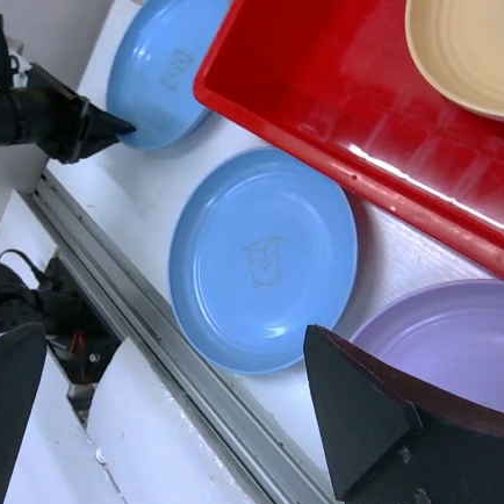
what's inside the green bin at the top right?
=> the bin is actually red, and there's a cream-coloured round dish in it
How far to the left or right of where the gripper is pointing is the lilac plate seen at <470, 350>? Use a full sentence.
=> Lining my fingers up with the lilac plate seen at <470, 350> takes a sideways move of 7.5in to the right.
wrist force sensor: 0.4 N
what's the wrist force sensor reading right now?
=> 0.4 N
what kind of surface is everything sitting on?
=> it's all on a white tabletop with a metal rail running along its edge.
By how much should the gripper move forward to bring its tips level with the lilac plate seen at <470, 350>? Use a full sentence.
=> In the pointing direction, the distance still to close between the jaws and the lilac plate seen at <470, 350> is 2.9in.
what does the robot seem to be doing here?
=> probably sorting or moving plates
